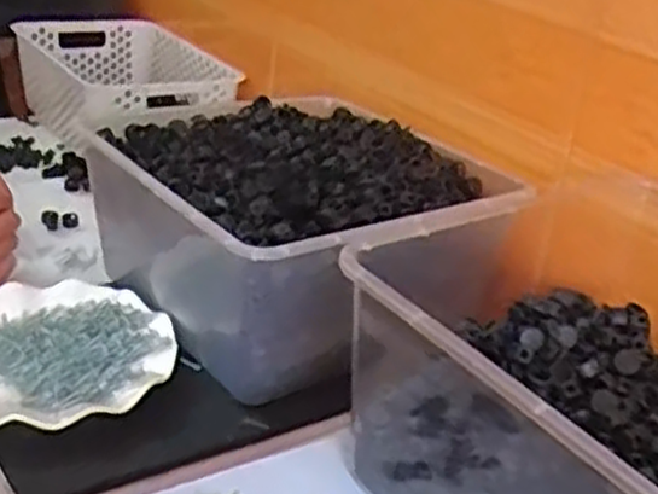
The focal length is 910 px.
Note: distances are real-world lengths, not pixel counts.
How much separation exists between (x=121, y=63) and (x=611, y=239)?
881 millimetres

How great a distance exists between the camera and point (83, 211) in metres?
0.979

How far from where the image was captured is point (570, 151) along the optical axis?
723 mm

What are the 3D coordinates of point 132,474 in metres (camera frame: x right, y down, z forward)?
(-0.129, 0.149, 0.603)

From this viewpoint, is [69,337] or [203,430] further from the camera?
[69,337]

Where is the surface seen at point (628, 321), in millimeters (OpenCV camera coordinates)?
(210, 52, 631)

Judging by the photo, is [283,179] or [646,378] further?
[283,179]

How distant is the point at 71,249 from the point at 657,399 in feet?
1.837

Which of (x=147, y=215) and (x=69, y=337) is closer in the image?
(x=69, y=337)

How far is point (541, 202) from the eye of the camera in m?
0.754

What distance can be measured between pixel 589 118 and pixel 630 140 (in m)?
0.042

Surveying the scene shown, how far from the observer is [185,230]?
2.689 ft

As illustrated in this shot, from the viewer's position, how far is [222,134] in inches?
33.20

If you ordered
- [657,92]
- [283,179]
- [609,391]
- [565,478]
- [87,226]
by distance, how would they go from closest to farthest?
[565,478], [609,391], [657,92], [283,179], [87,226]

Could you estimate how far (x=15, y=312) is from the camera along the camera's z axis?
0.728m

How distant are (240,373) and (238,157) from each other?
21.3 cm

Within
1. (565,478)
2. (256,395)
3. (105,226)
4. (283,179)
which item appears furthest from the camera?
(105,226)

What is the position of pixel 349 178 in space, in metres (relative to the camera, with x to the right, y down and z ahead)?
(0.016, -0.055, 0.724)

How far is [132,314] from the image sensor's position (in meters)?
0.731

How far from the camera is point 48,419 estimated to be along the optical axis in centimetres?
61.6

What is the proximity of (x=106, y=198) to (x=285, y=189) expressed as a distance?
18.0 cm

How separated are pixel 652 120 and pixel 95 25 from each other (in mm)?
866

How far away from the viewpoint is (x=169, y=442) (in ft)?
2.018
